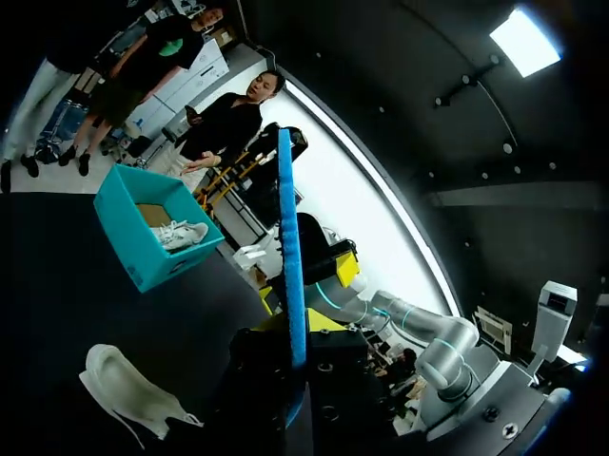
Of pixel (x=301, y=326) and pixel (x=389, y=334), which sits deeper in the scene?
pixel (x=389, y=334)
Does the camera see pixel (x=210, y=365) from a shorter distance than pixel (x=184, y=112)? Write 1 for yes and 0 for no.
1
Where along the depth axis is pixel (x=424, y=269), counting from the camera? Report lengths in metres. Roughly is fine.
about 3.3 m
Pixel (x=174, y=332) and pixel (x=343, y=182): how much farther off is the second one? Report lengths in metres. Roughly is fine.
about 2.8 m
